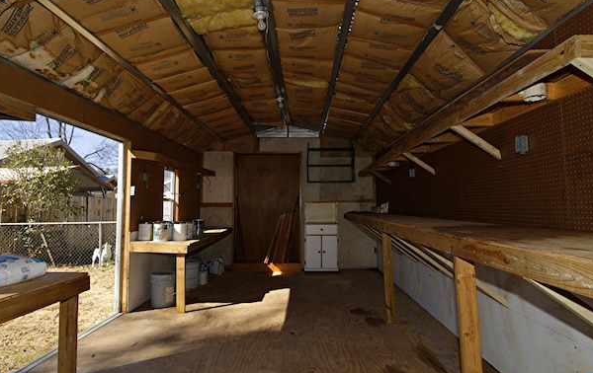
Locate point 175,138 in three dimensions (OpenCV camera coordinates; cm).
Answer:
(-189, -75, 505)

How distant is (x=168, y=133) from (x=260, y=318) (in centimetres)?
293

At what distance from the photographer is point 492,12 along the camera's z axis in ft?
6.41

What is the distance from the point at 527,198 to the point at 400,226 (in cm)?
86

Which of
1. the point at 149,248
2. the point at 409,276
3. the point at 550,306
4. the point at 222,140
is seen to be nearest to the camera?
the point at 550,306

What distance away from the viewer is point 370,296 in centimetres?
448

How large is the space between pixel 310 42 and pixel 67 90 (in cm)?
223

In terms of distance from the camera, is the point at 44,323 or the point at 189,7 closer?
the point at 189,7

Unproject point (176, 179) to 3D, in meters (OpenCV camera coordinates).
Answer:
(-2.01, -0.12, 5.41)

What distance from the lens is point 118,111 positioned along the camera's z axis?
11.8 feet

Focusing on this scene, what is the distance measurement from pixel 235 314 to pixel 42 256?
5102 millimetres

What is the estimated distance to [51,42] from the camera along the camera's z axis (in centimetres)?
232

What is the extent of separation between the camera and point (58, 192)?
22.1 ft

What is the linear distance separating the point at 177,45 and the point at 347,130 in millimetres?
3590

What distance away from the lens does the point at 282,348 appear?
290cm

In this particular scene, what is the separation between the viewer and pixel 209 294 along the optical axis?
15.3 feet

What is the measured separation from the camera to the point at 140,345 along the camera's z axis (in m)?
2.99

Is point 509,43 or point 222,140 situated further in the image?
point 222,140

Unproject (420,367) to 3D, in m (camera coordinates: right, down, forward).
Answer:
(0.98, 1.43, 2.55)

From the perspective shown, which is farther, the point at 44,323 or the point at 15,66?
the point at 44,323

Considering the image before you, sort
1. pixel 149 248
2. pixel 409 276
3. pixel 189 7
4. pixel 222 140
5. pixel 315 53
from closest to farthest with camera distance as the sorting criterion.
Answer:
pixel 189 7, pixel 315 53, pixel 149 248, pixel 409 276, pixel 222 140

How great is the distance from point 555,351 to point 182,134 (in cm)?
493

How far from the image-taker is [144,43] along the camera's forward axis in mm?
2701
